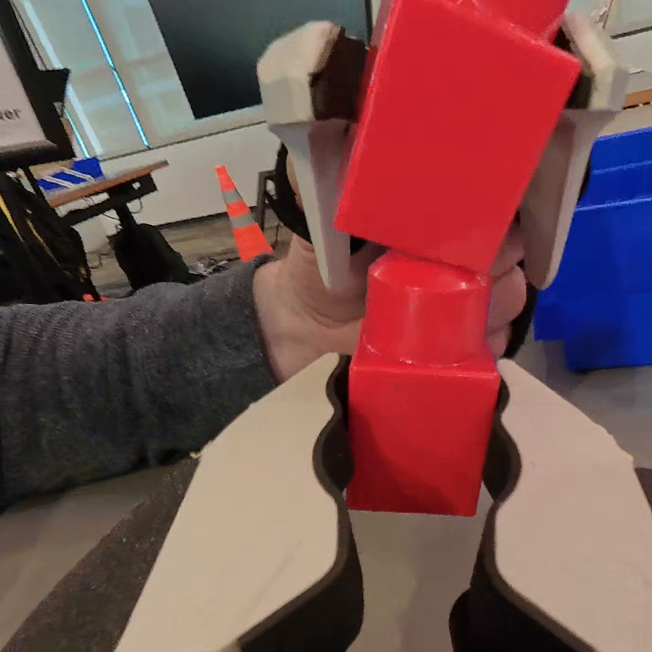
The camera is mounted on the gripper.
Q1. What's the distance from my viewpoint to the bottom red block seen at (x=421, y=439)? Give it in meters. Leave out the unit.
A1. 0.110

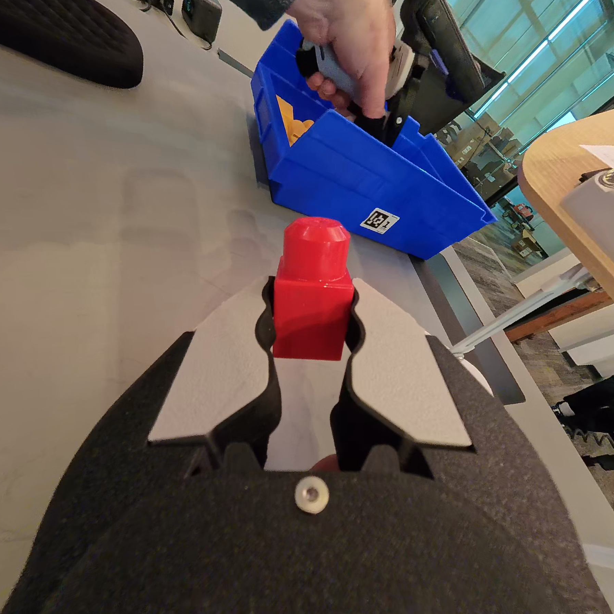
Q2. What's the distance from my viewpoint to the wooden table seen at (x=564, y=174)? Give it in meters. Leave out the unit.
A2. 0.169

